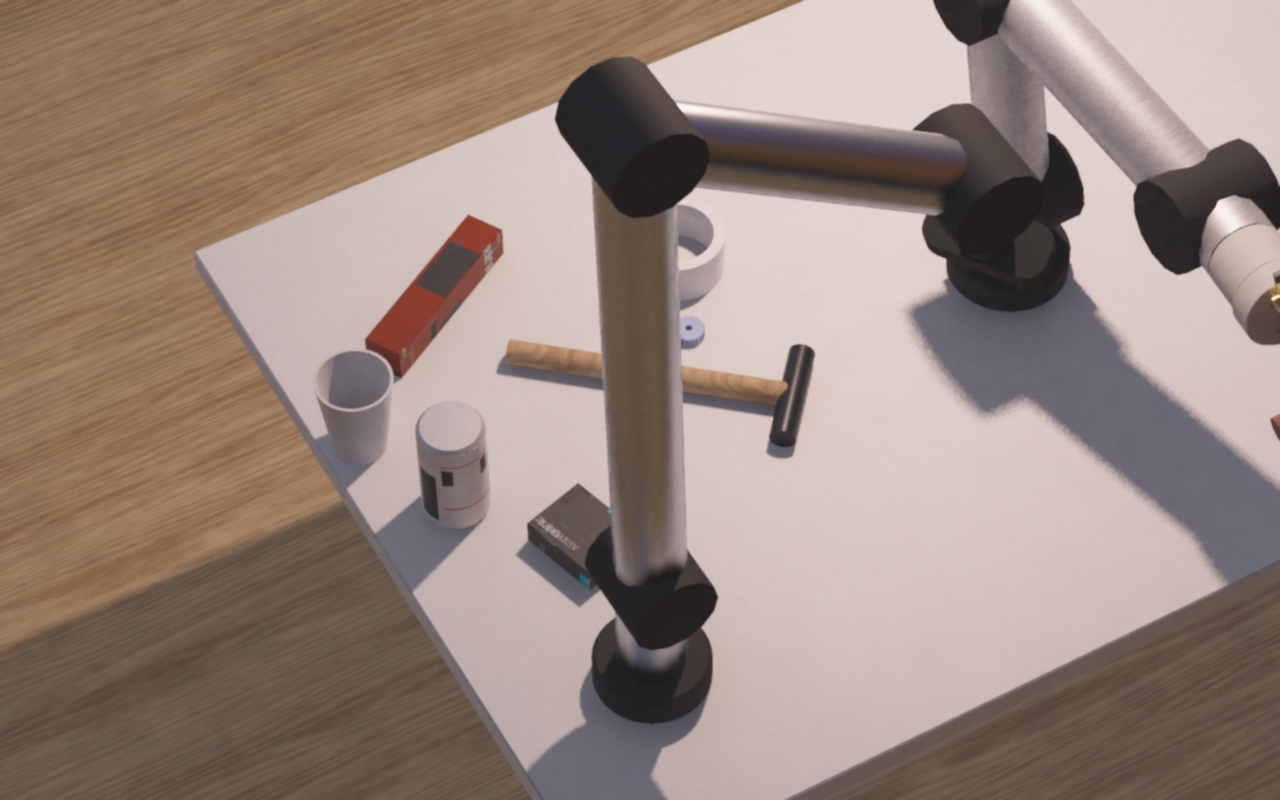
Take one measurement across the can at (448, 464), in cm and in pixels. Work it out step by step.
Real size ≈ 6.5 cm
Endpoints: (418, 467), (487, 462)
Size in the image = √((487 − 418)² + (467 − 462)²) = 69 px
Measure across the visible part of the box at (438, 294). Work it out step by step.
Real size ≈ 5.2 cm
Endpoints: (416, 276), (456, 309)
Size in the image = √((456 − 416)² + (309 − 276)²) = 52 px
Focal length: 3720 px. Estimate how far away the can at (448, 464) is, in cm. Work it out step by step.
Distance from the camera = focal length × real size / size in the image = 3720 × 6.5 / 69 = 350.4 cm
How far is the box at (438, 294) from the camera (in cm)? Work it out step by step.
Distance from the camera = focal length × real size / size in the image = 3720 × 5.2 / 52 = 372.0 cm
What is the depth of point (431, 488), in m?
3.517
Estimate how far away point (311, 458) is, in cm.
445.7
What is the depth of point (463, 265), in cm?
371.8
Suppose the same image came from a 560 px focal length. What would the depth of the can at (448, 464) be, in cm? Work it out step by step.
Distance from the camera = focal length × real size / size in the image = 560 × 6.5 / 69 = 52.8 cm
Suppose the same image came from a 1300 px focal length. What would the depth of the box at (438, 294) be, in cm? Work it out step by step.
Distance from the camera = focal length × real size / size in the image = 1300 × 5.2 / 52 = 130.0 cm
